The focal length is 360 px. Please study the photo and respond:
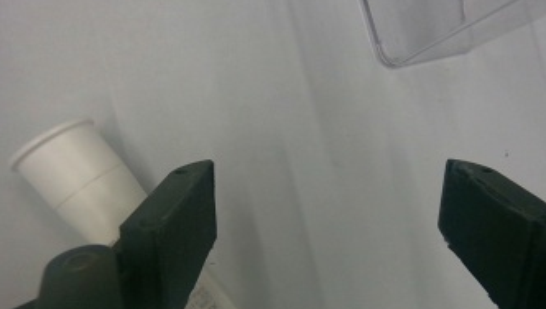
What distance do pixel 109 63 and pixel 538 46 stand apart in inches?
8.45

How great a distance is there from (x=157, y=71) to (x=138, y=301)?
0.097m

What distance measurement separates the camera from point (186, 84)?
143 millimetres

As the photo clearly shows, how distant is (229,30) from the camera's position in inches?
5.88

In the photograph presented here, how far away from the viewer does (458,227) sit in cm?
8.7

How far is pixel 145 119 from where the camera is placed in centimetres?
13.8

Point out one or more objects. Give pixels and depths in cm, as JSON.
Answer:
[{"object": "small white tube", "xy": [87, 188], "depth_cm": 11.3}]

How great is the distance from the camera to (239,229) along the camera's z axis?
0.464 feet

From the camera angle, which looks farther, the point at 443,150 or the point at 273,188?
the point at 443,150

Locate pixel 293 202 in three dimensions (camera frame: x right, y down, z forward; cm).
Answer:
(0.9, 2.0, 14.8)

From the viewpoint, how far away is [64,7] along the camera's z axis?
13.6 cm

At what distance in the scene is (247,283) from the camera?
140mm

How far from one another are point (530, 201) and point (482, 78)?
13.0 centimetres

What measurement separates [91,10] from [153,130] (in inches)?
1.96

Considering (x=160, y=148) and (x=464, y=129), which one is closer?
(x=160, y=148)

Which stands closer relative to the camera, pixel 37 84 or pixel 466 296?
pixel 37 84

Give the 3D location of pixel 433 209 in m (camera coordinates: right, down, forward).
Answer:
(0.075, 0.026, 0.162)

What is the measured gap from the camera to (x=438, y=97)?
0.557 feet
